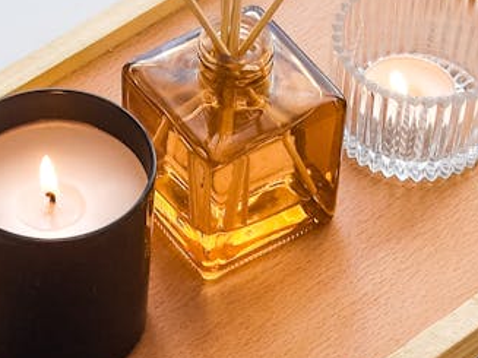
> In the real world, how wide is the square glass bottle at (x=239, y=142)? No need to be exact. Spell it out.
Seven centimetres
> Which has the larger depth value, the black candle jar at (x=62, y=268) or the clear glass votive at (x=421, y=75)?
The clear glass votive
